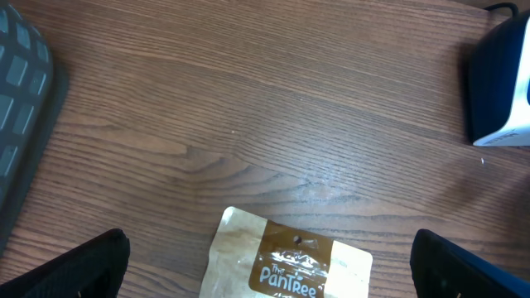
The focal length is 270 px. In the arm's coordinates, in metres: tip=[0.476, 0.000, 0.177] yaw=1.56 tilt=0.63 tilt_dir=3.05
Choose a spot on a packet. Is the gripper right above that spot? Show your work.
Packet: pixel (273, 261)
Going straight down, the gripper lands at: (253, 212)
Offset right in the image ≈ 0.019 m
Offset up in the image ≈ -0.042 m
Image right, in the arm's axes = (cos(yaw), sin(yaw)) = (cos(1.56), sin(1.56)) = (0.011, 1.000)
Image up, in the arm's axes = (-sin(yaw), cos(yaw)) = (-1.000, 0.011)
Move = offset right · image right + offset up · image up = 0.019 · (0.011, 1.000) + (-0.042) · (-1.000, 0.011) = (0.042, 0.019) m
New position = tip + move = (0.476, 0.000) + (0.042, 0.019) = (0.518, 0.019) m
Distance to move = √(0.042² + 0.019²) = 0.046 m
Lined up (within 0.02 m)? 0.046 ≥ 0.02, so no
